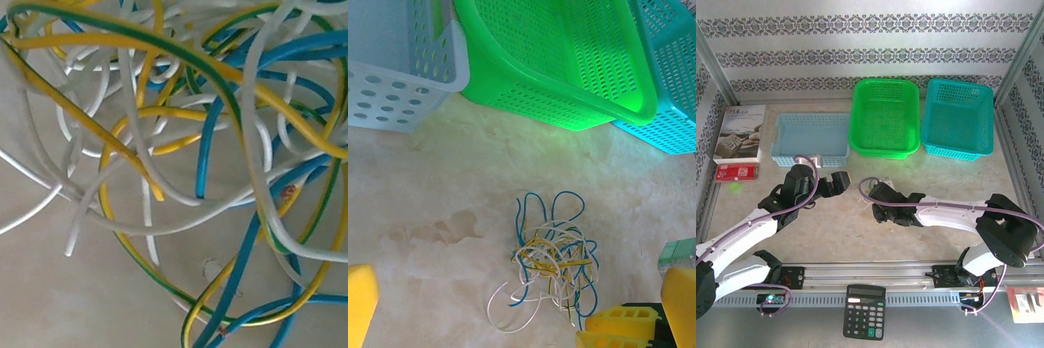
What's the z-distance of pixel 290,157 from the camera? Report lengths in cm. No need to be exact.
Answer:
12
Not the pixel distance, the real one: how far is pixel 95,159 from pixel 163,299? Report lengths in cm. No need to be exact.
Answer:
4
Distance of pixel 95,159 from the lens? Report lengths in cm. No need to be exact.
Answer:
12
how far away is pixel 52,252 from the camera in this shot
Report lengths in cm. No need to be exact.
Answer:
12
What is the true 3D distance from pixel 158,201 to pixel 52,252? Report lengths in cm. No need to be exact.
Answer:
3
